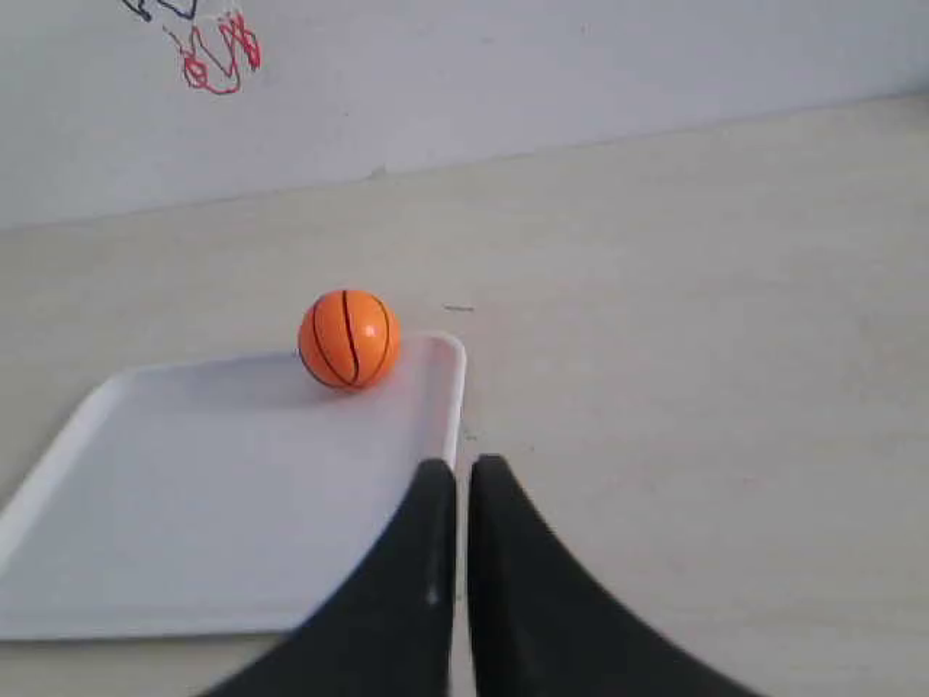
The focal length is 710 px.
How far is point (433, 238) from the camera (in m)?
0.568
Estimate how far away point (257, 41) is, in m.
0.634
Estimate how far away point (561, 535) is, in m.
0.319
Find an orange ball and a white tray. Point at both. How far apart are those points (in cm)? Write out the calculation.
Orange ball: pixel (349, 339), depth: about 39.6 cm
White tray: pixel (145, 552), depth: about 36.5 cm
Offset in the image plane: about 14.4 cm
Depth offset = 39.6 - 36.5 = 3.1 cm
Total distance = sqrt(offset in the image plane^2 + depth offset^2) = sqrt(14.4^2 + 3.1^2) = 14.7 cm
